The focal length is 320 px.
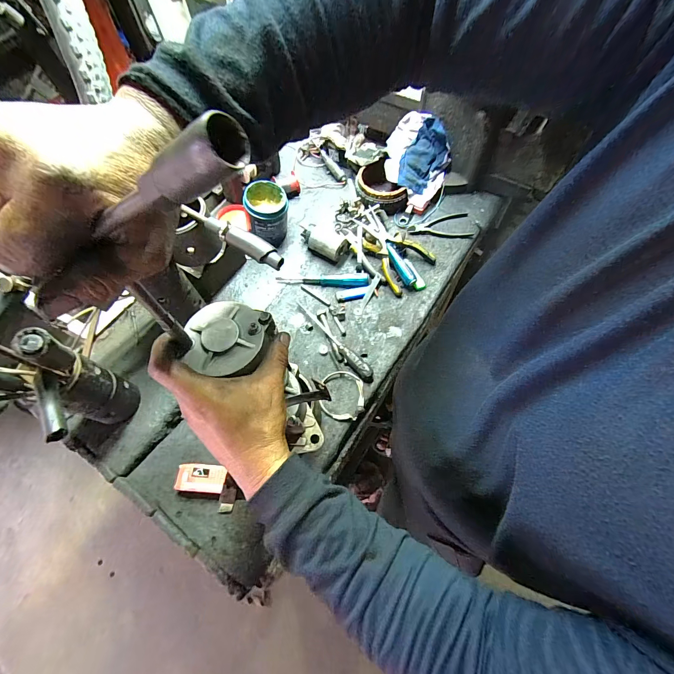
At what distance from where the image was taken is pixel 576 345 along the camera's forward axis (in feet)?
0.653

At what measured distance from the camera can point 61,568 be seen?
108.2cm

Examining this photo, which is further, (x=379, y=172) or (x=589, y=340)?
(x=379, y=172)

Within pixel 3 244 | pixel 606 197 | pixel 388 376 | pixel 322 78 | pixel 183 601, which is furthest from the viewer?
pixel 183 601

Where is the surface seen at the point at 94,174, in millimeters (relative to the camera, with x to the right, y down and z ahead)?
(-114, -77, 149)

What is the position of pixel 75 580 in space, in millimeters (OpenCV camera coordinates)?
(-890, 830, 1074)

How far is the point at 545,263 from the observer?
228mm

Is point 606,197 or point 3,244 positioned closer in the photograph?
point 3,244

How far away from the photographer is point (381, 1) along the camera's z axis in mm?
219

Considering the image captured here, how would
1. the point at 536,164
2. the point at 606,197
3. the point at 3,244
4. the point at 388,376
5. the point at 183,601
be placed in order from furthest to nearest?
the point at 183,601 > the point at 536,164 > the point at 388,376 > the point at 606,197 > the point at 3,244

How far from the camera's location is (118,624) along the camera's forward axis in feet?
3.388

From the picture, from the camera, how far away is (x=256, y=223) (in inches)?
25.90

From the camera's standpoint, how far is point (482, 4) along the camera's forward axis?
202mm

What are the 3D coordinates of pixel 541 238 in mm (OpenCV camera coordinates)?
(151, -73, 232)

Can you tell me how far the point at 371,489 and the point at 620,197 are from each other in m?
1.205

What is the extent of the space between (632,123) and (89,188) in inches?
11.11

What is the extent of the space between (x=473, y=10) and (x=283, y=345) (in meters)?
0.285

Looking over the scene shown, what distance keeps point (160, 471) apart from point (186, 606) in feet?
2.906

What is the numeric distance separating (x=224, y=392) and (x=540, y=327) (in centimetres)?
25.5

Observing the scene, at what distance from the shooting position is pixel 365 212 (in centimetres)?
73.5

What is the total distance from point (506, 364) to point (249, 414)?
0.725 feet

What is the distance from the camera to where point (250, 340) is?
11.71 inches

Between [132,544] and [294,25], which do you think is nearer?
[294,25]
